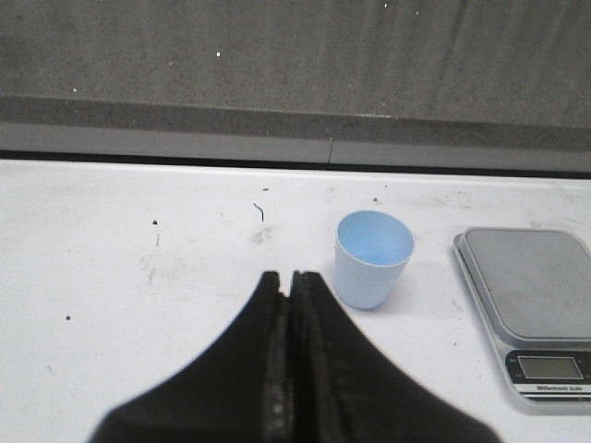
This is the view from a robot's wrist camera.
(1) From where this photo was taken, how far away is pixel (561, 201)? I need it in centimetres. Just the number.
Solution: 63.4
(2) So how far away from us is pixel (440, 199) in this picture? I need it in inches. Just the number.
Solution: 24.2
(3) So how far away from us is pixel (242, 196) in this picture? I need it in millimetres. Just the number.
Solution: 586
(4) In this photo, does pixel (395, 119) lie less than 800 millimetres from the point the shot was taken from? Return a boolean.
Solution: True
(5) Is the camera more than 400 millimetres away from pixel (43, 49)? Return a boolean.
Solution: True
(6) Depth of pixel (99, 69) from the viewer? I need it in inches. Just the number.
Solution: 22.4
